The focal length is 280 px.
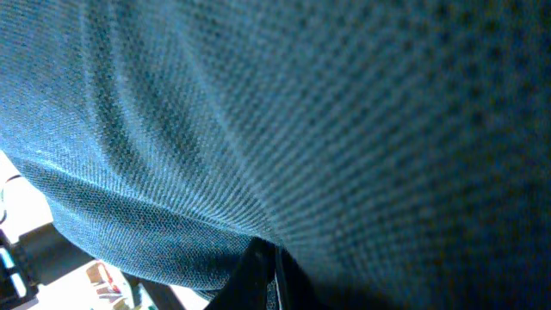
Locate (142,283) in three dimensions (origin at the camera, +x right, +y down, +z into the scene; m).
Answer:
(-0.133, 0.133, 0.283)

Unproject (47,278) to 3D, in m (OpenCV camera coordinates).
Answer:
(-0.237, 0.132, 0.291)

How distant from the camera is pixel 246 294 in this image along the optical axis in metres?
0.06

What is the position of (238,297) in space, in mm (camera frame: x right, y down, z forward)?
(-7, 29, 57)

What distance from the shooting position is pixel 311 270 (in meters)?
0.07

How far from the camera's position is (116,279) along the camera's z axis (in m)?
0.30

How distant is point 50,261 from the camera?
294 millimetres

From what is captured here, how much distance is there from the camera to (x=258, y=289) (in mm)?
62

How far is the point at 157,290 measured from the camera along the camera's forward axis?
0.28 meters

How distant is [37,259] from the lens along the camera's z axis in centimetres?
28.7

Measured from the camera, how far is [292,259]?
7.3cm

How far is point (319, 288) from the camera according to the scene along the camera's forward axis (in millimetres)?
69
